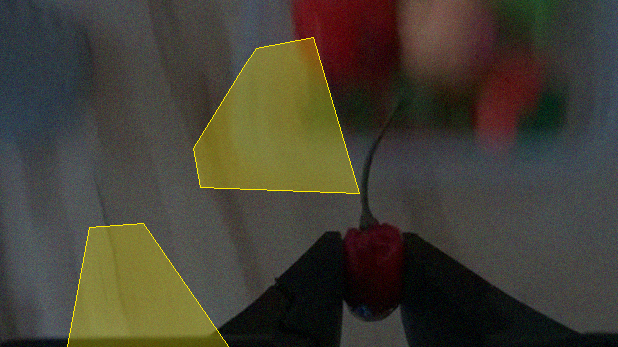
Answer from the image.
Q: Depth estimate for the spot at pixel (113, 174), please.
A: 320 millimetres
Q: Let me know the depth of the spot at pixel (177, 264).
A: 287 millimetres
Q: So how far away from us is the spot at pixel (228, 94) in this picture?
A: 290 millimetres
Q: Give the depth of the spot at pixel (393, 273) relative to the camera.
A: 90 millimetres
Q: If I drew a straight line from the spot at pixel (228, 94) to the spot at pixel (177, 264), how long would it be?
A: 120 millimetres
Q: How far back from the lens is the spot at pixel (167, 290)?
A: 288 millimetres
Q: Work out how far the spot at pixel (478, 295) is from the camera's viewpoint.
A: 69 millimetres
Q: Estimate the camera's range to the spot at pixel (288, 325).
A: 61 millimetres
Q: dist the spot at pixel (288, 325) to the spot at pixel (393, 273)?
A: 36 millimetres
